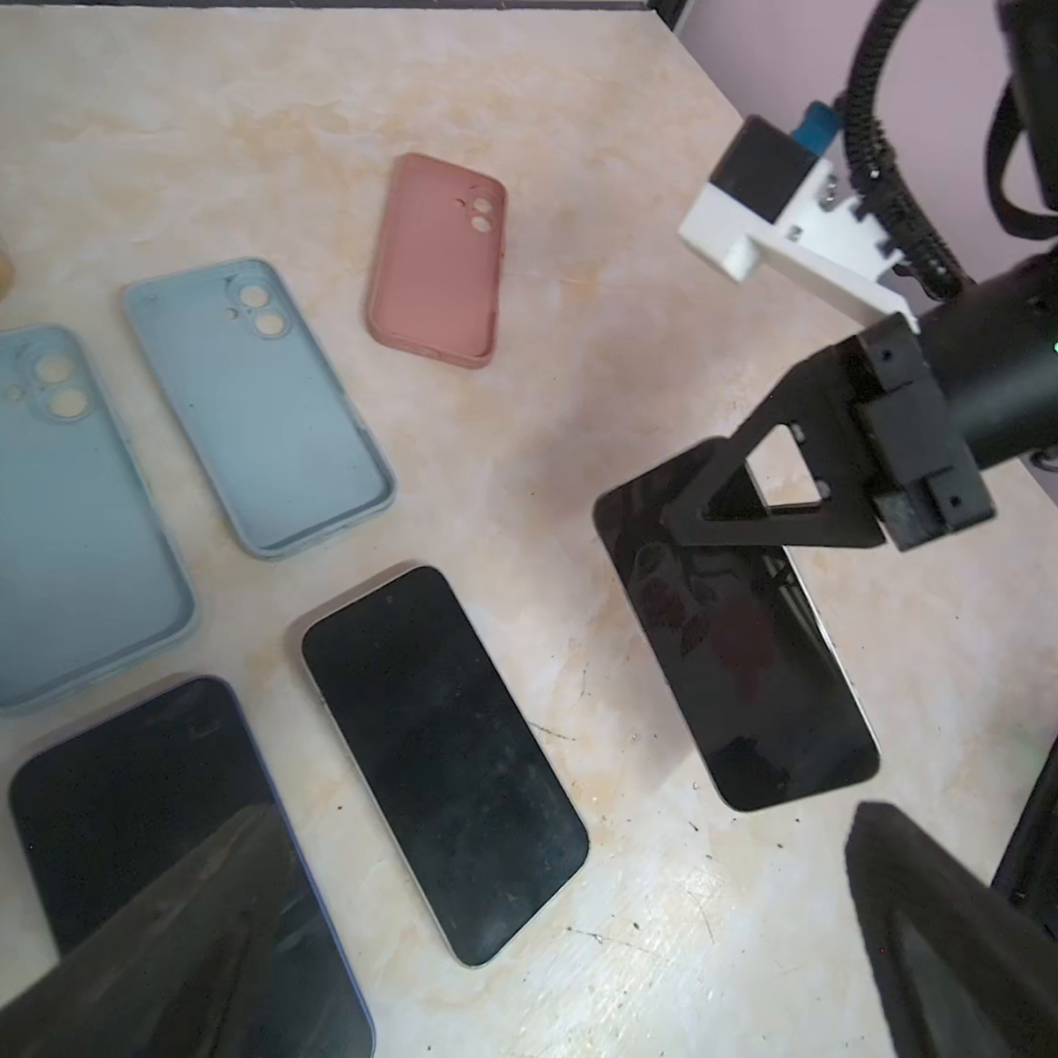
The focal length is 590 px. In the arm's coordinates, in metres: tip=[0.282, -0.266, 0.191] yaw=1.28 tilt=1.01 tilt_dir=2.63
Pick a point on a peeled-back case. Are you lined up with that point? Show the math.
Peeled-back case: at (57, 582)
Where the gripper would land if lowered straight down: (412, 853)
Error right in the image ≈ -0.148 m
Error up in the image ≈ 0.088 m
Image right, in the arm's axes = (cos(yaw), sin(yaw)) = (cos(1.28), sin(1.28)) = (0.287, 0.958)
Image up, in the arm's axes = (-sin(yaw), cos(yaw)) = (-0.958, 0.287)
Move = error right × image right + error up × image up = -0.148 × (0.287, 0.958) + 0.088 × (-0.958, 0.287) = (-0.127, -0.117) m
Goal = tip + move = (0.282, -0.266) + (-0.127, -0.117) = (0.155, -0.383) m
Distance to move = √((-0.127)² + (-0.117)²) = 0.173 m
Lined up (within 0.02 m)? 0.173 ≥ 0.02, so no
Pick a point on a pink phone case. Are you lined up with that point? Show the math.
Pink phone case: at (445, 214)
Where the gripper would land if lowered straight down: (412, 853)
Error right in the image ≈ -0.019 m, ignoring height (the point only appears right of the landing spot because of the viewpoint)
Error up in the image ≈ 0.349 m
Image right, in the arm's axes = (cos(yaw), sin(yaw)) = (cos(1.28), sin(1.28)) = (0.287, 0.958)
Image up, in the arm's axes = (-sin(yaw), cos(yaw)) = (-0.958, 0.287)
Move = error right × image right + error up × image up = -0.019 × (0.287, 0.958) + 0.349 × (-0.958, 0.287) = (-0.340, 0.082) m
Goal = tip + move = (0.282, -0.266) + (-0.340, 0.082) = (-0.058, -0.184) m
Distance to move = √((-0.340)² + 0.082²) = 0.350 m
Lined up (within 0.02 m)? 0.350 ≥ 0.02, so no
